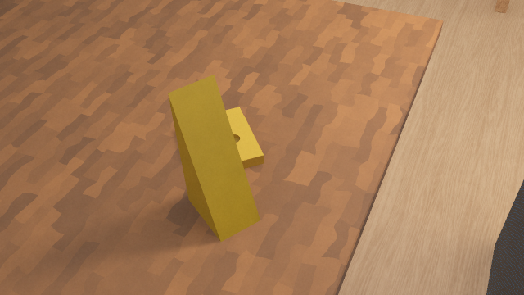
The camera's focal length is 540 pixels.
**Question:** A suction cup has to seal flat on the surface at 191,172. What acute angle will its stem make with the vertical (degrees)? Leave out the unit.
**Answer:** 89

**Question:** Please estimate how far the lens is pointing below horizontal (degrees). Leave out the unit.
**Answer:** 44

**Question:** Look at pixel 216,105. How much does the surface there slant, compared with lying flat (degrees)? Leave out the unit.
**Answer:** 65

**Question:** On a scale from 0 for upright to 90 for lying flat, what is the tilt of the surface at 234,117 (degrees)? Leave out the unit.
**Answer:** 90

